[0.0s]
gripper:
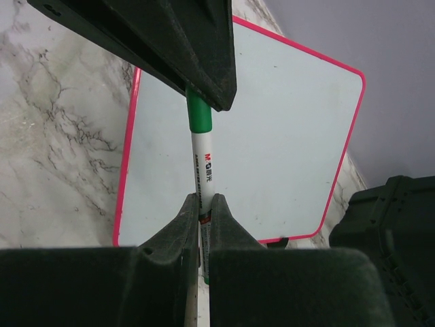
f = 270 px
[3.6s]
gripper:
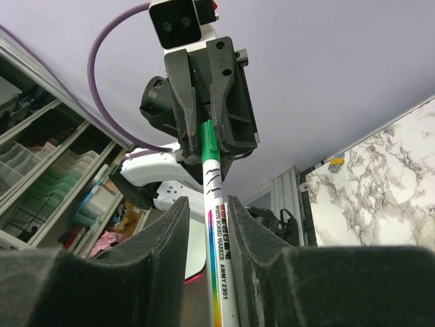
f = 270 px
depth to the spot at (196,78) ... 0.225 metres
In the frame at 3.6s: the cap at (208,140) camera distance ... 0.160 metres
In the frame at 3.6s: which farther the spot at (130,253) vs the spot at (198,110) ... the spot at (198,110)
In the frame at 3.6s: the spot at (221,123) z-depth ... 0.162 metres
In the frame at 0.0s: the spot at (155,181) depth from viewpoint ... 0.291 metres
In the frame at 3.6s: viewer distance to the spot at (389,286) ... 0.033 metres
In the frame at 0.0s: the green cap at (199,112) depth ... 0.117 metres
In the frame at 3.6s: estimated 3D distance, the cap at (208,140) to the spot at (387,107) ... 0.651 metres
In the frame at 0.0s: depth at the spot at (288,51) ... 0.326 metres
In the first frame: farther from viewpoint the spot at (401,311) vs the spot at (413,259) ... the spot at (401,311)
